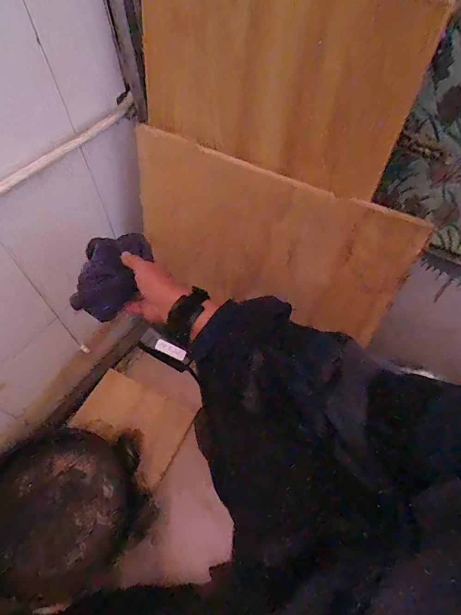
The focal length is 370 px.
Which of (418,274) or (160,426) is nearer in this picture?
(418,274)

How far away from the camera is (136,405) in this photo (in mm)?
906

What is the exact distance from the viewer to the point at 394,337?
0.573m

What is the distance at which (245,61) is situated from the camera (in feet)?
1.647

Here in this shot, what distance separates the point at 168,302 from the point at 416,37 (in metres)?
0.409

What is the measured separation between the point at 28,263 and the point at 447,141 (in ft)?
2.480

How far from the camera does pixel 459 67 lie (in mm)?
399

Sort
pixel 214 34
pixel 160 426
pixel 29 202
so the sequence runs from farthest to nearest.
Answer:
pixel 160 426
pixel 29 202
pixel 214 34

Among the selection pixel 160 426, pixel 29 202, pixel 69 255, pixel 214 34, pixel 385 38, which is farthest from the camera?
pixel 160 426

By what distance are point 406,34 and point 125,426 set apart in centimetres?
87.1

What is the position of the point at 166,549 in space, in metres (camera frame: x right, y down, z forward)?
(-0.138, 0.518, 0.788)

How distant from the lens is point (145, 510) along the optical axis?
81.9 cm

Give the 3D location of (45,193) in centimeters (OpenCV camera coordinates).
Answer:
(-36.5, -22.4, 72.4)

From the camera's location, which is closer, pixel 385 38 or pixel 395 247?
pixel 385 38

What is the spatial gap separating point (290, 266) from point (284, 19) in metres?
0.333

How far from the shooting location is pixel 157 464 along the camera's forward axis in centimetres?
86.2

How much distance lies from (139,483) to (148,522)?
0.082m

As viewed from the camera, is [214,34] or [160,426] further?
[160,426]

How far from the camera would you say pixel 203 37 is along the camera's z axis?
0.505m

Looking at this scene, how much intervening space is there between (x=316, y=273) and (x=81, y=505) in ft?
2.286

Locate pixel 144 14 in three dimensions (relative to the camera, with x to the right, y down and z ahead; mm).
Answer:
(-124, -426, 534)

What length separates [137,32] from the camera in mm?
560

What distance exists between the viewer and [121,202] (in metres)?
0.781
